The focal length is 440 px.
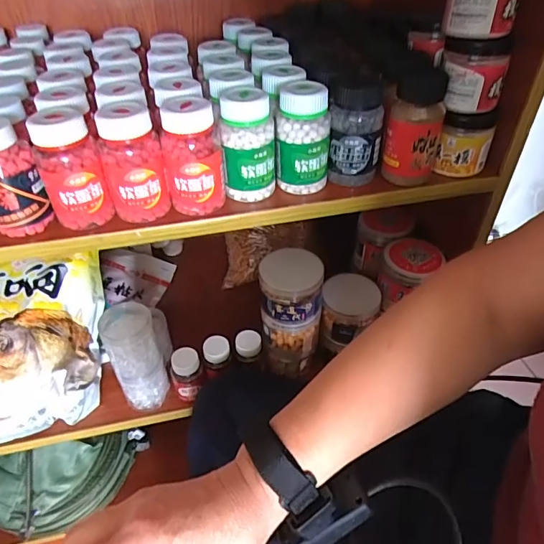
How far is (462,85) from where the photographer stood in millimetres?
428

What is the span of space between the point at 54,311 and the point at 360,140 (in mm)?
431

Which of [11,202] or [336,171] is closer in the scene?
[11,202]

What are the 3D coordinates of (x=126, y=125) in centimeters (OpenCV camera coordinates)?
(-12.3, -12.4, 37.4)

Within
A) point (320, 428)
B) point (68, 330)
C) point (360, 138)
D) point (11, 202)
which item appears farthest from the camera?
point (68, 330)

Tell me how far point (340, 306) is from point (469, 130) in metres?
0.26

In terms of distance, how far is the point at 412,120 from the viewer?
0.42 metres

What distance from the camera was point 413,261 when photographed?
23.49 inches

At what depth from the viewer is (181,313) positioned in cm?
78.5

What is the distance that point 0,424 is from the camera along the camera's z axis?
55.9cm

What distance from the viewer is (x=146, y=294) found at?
780 mm

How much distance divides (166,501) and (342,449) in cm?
11.8

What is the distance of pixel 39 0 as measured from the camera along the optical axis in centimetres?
60.9

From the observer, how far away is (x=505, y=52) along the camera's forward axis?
0.41 metres

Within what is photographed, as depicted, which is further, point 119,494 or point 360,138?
point 119,494

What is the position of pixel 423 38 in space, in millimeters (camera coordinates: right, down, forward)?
(162, -250, 472)

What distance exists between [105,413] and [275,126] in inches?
17.73

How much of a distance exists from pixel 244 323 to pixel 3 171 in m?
0.51

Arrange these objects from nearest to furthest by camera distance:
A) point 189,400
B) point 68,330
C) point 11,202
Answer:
point 11,202, point 68,330, point 189,400

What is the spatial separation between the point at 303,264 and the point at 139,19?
1.456 feet

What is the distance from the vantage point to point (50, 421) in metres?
0.60

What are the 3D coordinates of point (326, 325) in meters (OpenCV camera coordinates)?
(0.078, 0.076, 0.629)

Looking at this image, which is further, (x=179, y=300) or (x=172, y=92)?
(x=179, y=300)
